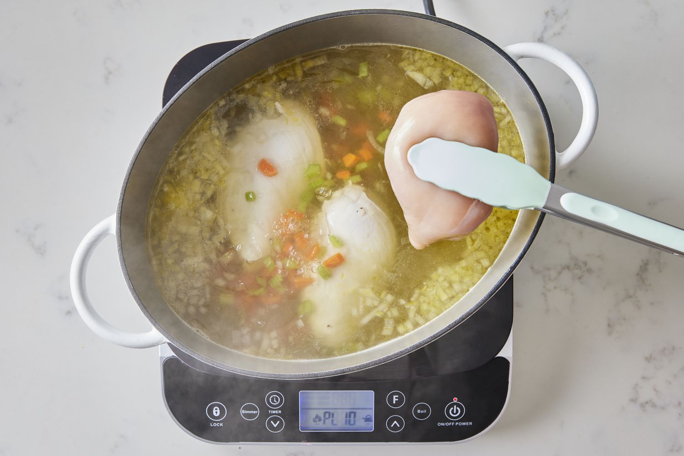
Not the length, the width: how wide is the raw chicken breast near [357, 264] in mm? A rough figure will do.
65
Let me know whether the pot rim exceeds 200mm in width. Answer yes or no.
yes
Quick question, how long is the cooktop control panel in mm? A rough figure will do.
266
